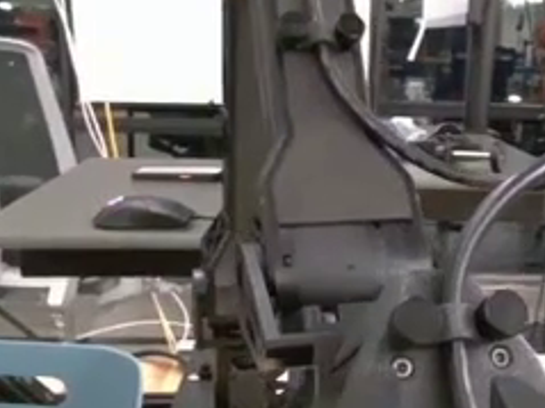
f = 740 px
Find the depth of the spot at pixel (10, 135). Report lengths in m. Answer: 2.08 metres.
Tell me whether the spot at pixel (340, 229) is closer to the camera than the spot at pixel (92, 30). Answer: Yep.
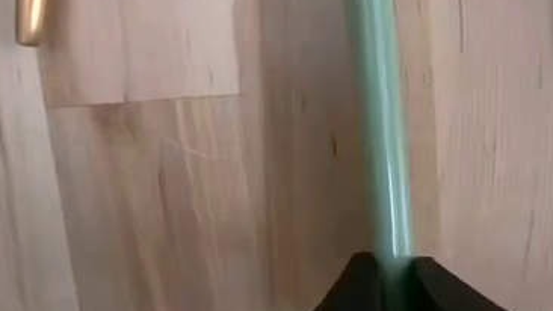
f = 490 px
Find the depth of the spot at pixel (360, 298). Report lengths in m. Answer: 0.08 metres.
